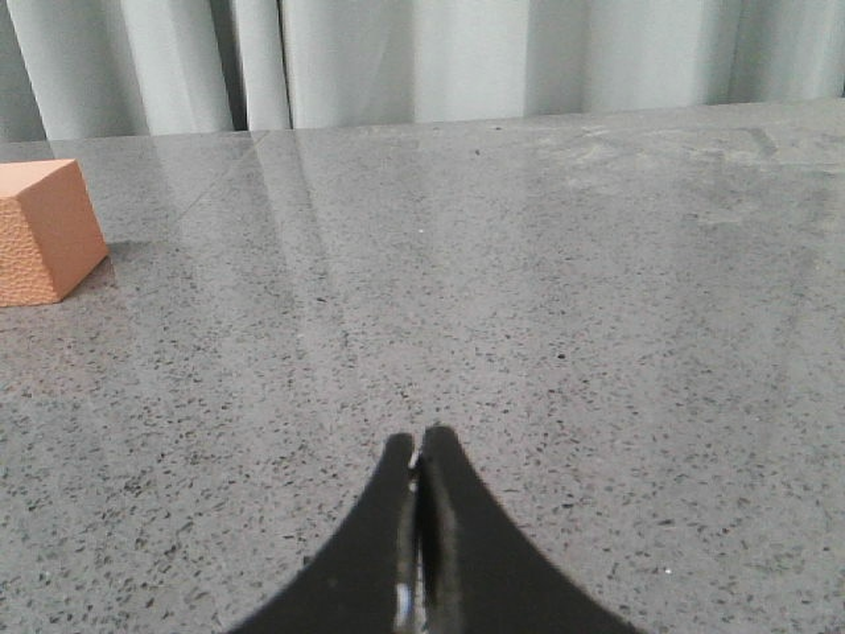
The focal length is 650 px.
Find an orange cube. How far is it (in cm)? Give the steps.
Pixel: (45, 229)
Edges: (54, 160), (54, 303)
Apparent span = 303 - 160 = 143 px
Physical span ≈ 7.9 cm
Depth = focal length × physical span / apparent span = 650 × 7.9 / 143 = 35.9 cm
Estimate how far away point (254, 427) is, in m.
0.25
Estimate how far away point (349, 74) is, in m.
0.63
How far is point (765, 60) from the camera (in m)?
0.62
